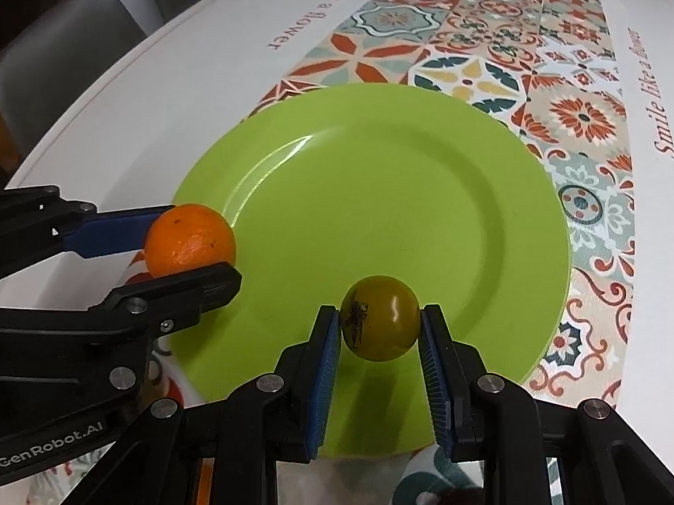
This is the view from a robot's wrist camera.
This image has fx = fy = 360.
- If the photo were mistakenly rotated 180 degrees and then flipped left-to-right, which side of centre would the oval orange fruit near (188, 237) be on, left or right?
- left
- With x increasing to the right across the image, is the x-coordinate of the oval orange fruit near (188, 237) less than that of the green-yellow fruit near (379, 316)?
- yes
